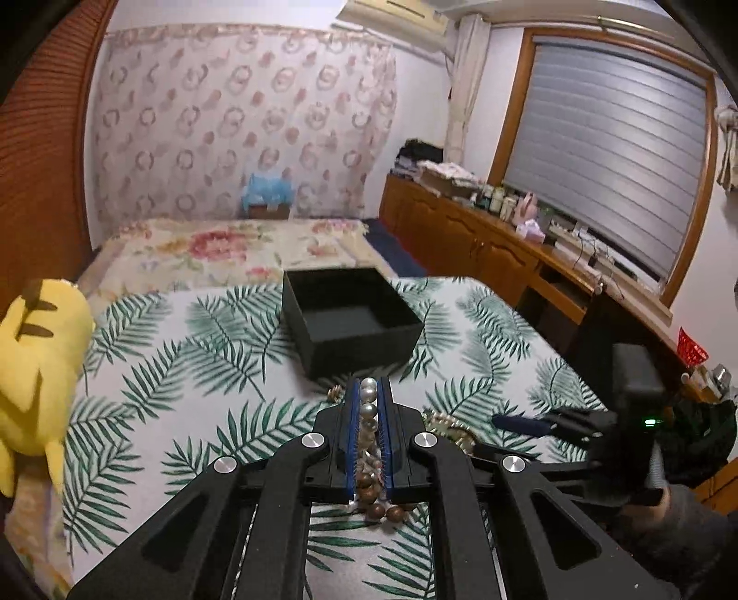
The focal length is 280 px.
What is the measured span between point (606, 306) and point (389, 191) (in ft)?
6.46

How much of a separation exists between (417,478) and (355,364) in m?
0.24

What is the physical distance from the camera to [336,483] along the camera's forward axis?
6.2 centimetres

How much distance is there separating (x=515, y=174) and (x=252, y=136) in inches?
74.77

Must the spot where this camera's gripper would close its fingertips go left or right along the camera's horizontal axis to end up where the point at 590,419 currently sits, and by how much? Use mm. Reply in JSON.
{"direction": "right", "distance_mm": 213}

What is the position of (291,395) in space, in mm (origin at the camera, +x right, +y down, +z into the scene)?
(-75, 80, 263)

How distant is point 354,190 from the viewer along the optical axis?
7.091ft

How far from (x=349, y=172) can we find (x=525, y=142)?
1.38 metres

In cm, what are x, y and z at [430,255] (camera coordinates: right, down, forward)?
(42.7, -40.8, 191.2)

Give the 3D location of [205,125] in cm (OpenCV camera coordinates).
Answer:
(-110.7, -127.5, 136.6)

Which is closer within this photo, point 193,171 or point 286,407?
point 286,407

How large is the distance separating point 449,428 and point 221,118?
6.997ft

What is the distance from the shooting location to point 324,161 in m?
1.93

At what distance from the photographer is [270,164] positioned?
1790 mm

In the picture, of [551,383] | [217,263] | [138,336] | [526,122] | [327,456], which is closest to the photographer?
[327,456]

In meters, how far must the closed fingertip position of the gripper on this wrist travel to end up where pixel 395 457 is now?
0.06

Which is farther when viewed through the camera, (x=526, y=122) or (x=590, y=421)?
(x=526, y=122)

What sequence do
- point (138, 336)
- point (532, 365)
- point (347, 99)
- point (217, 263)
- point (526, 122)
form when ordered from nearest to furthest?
point (138, 336), point (532, 365), point (217, 263), point (526, 122), point (347, 99)

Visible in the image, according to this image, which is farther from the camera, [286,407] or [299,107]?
[299,107]

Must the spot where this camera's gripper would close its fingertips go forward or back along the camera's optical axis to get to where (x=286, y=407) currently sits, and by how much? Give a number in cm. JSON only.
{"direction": "forward", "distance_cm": 11.9}

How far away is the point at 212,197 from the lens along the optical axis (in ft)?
5.59

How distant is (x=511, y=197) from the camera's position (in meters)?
1.63

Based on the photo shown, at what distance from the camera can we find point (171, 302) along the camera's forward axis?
1.040ft

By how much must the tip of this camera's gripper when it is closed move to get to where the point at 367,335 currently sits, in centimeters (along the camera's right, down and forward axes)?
(-0.1, -1.4, 14.4)

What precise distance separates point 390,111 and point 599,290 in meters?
2.03

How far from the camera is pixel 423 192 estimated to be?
1896 millimetres

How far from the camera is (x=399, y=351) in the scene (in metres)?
0.32
